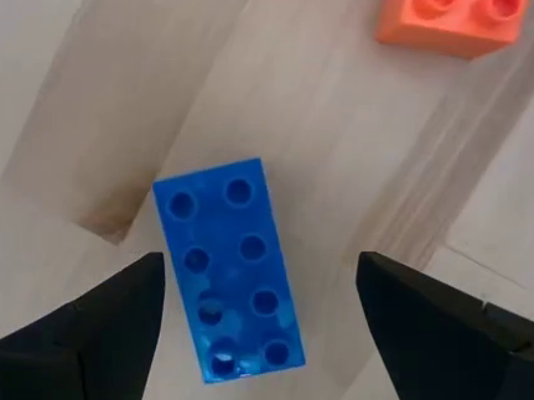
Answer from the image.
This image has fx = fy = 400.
Q: Two claims: the blue block at pixel <213, 201> is to the left of the orange block at pixel <452, 13>, or the blue block at pixel <213, 201> is to the right of the orange block at pixel <452, 13>, from the camera's view. Which direction appears in the false claim: right or left?
A: right
Q: If you traced a finger across the picture starting from its left side, would it hit the orange block at pixel <452, 13> after the blue block at pixel <213, 201>?
A: yes
